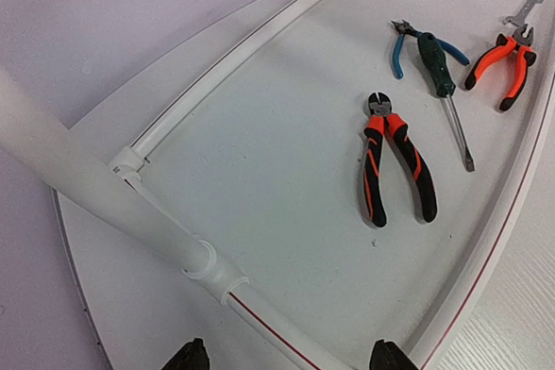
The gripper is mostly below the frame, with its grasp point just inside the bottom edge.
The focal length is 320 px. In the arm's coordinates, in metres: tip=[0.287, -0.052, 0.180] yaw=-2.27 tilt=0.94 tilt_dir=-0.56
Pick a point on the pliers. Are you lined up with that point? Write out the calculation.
Pliers: at (414, 169)
Where the gripper would land, going straight down: (328, 356)
Error right in the picture ≈ 0.090 m
Error up in the picture ≈ 0.165 m
Picture right, in the arm's axes = (cos(yaw), sin(yaw)) = (cos(-2.27), sin(-2.27)) = (-0.644, -0.765)
Picture up, in the arm's axes = (-sin(yaw), cos(yaw)) = (0.765, -0.644)
Move = error right · picture right + error up · picture up = 0.090 · (-0.644, -0.765) + 0.165 · (0.765, -0.644) = (0.068, -0.175) m
New position = tip + move = (0.287, -0.052) + (0.068, -0.175) = (0.355, -0.227) m
Distance to move = √(0.068² + (-0.175)²) = 0.188 m
Lined up (within 0.02 m)? 0.188 ≥ 0.02, so no
